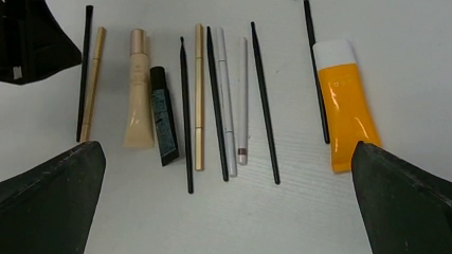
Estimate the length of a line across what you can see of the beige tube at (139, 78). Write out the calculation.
Physical span ≈ 12.6 cm
Endpoints: (139, 29), (139, 148)
Span in pixels = 148 − 29 = 119 px
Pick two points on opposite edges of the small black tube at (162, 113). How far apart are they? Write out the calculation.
Physical span ≈ 9.6 cm
Endpoints: (155, 66), (170, 162)
Span in pixels = √((170 − 155)² + (162 − 66)²) = 97 px
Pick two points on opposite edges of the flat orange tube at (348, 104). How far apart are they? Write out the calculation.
Physical span ≈ 3.7 cm
Endpoints: (325, 108), (367, 101)
Span in pixels = √((367 − 325)² + (108 − 101)²) = 43 px
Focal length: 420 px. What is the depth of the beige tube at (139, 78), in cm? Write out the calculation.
Distance = focal length × physical span ÷ span in pixels = 420 × 12.6 ÷ 119 = 44.5 cm
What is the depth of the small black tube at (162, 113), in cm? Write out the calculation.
Distance = focal length × physical span ÷ span in pixels = 420 × 9.6 ÷ 97 = 41.6 cm
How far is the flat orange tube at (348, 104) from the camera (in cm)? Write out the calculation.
Distance = focal length × physical span ÷ span in pixels = 420 × 3.7 ÷ 43 = 36.1 cm
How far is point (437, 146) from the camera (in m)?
0.34
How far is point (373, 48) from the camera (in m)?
0.39
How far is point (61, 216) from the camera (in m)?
0.11
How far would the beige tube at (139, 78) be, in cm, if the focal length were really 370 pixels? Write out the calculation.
Distance = focal length × physical span ÷ span in pixels = 370 × 12.6 ÷ 119 = 39.2 cm
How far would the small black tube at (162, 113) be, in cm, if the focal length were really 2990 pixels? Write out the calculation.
Distance = focal length × physical span ÷ span in pixels = 2990 × 9.6 ÷ 97 = 295.9 cm
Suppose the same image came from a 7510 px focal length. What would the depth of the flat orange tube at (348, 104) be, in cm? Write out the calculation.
Distance = focal length × physical span ÷ span in pixels = 7510 × 3.7 ÷ 43 = 646.2 cm
